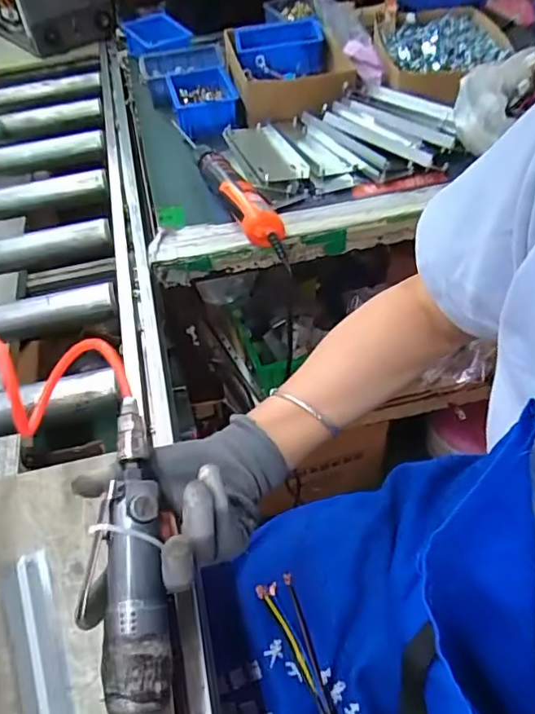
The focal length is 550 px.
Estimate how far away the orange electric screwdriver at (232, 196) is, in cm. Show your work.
Opposite edges: (185, 134), (287, 266)
True span across the view ≈ 21.8 cm
Span in pixels = √((287 − 185)² + (266 − 134)²) = 167 px
Distance from the camera = focal length × true span / span in pixels = 550 × 21.8 / 167 = 71.8 cm
